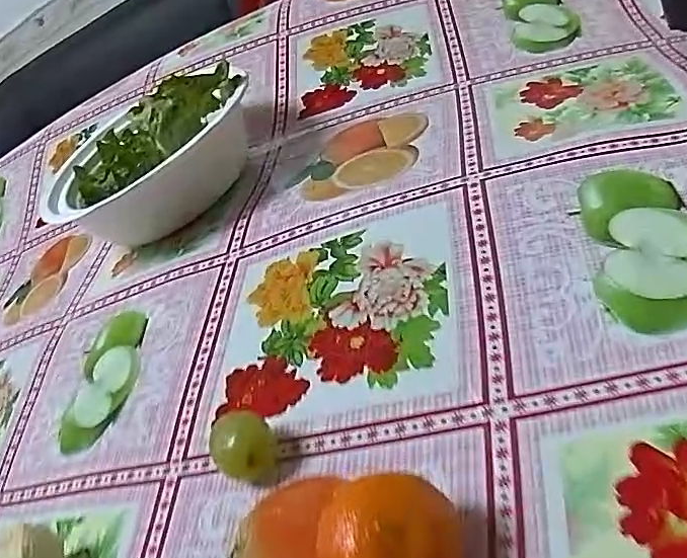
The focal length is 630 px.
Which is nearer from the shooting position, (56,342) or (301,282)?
(301,282)

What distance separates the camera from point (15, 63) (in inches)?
65.75

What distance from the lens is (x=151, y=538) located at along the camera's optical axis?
0.658 feet

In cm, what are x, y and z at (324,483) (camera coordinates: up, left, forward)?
(-6.4, 0.6, 18.7)

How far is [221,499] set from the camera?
0.658ft

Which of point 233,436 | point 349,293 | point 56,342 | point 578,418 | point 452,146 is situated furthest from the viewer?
point 56,342

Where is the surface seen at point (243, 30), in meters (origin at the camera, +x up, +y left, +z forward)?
(0.211, 0.081, 0.489)

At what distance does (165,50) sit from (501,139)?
133.3 cm

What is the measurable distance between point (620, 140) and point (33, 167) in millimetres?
486

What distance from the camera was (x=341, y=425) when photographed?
20.2 centimetres

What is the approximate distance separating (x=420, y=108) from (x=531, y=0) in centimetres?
13.5

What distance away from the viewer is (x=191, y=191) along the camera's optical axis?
339mm

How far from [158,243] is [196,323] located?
10.2cm

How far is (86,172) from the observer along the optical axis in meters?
0.377

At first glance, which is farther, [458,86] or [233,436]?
[458,86]

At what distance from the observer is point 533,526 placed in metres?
0.147

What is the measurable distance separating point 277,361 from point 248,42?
330 millimetres

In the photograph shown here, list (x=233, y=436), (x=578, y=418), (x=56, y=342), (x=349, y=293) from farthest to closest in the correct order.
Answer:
(x=56, y=342), (x=349, y=293), (x=233, y=436), (x=578, y=418)

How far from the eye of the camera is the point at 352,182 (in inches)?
12.45

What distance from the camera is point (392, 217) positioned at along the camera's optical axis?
0.906 ft

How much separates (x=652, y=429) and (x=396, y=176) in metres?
0.184

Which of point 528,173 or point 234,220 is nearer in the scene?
point 528,173

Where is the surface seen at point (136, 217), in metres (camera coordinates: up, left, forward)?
(0.038, 0.113, 0.333)
